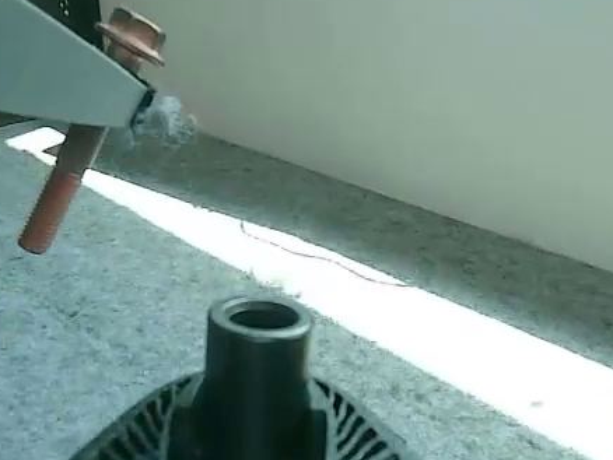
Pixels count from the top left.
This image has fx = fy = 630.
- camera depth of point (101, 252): 0.461m
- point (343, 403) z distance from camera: 0.111m
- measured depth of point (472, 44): 0.488m
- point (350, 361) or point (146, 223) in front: point (350, 361)
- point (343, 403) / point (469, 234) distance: 0.425m
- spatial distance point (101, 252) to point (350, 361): 0.211m
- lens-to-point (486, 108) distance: 0.497m
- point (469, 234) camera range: 0.516m
